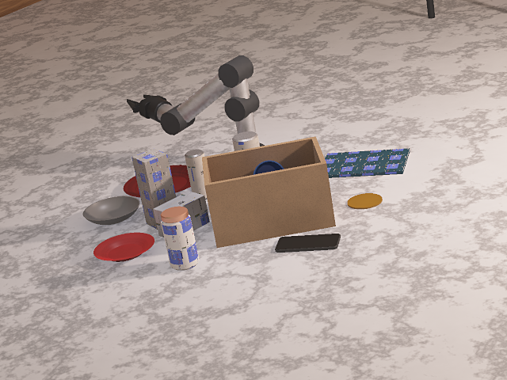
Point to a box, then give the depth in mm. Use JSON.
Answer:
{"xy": [153, 181], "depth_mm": 2816}

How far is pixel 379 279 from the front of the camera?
2.417 meters

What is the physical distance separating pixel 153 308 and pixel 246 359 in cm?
35.1

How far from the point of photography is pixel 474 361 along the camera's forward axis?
2.059 metres

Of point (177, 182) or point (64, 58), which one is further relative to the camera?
point (64, 58)

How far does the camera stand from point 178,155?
132.52 inches

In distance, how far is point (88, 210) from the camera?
9.848 ft

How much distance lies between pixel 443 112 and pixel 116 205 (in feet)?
3.433

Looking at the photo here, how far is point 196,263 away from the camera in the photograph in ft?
8.613

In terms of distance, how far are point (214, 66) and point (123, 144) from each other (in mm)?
794

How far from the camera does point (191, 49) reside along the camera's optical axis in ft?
14.823

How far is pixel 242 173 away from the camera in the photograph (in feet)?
9.314

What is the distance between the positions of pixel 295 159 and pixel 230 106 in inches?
15.34

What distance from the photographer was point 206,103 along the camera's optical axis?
10.379 ft

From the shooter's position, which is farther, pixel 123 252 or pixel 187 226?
pixel 123 252

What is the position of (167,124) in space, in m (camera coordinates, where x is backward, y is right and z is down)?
(-3.204, -0.252, -0.192)

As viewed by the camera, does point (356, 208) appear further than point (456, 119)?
No

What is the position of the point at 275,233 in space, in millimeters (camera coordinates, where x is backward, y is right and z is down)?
(-2703, 54, 107)

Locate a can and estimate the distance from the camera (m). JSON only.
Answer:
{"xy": [196, 171], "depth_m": 2.967}
